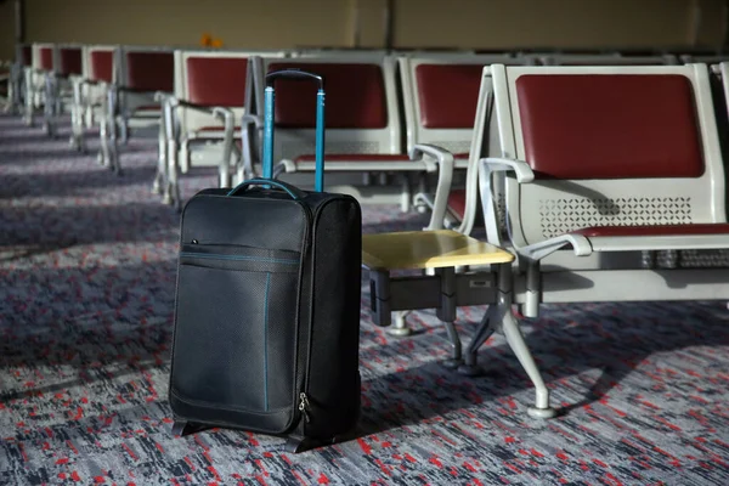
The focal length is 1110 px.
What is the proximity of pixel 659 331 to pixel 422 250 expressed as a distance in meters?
1.31

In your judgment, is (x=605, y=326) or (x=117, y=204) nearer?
(x=605, y=326)

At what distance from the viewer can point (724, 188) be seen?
323 cm

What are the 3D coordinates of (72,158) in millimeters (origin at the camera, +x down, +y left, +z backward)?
(-738, 2553, -9734)

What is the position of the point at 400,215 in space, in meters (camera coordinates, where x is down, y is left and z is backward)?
(-0.16, -0.21, -6.45)

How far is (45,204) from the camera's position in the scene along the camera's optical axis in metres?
6.86

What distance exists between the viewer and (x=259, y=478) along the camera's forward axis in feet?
7.88

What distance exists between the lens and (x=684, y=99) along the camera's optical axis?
10.8ft

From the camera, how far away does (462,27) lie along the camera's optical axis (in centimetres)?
2042

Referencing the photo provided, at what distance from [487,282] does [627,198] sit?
56 centimetres

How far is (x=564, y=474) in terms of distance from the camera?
96.4 inches

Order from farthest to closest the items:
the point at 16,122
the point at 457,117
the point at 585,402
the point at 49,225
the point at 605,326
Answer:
the point at 16,122
the point at 49,225
the point at 457,117
the point at 605,326
the point at 585,402

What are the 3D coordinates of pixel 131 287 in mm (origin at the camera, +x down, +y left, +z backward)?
(177, 930, -4453)

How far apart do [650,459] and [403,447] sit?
56 cm

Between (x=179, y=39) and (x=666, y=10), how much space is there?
30.9 feet

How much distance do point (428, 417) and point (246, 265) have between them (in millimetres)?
690

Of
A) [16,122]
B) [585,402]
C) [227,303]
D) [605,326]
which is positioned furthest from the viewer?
[16,122]

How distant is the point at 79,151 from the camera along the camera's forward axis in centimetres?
1034

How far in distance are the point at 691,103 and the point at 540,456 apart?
4.24 feet

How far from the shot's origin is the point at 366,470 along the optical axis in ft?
8.04

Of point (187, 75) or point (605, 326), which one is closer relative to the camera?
point (605, 326)

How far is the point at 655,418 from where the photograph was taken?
2836mm

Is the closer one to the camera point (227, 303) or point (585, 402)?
point (227, 303)
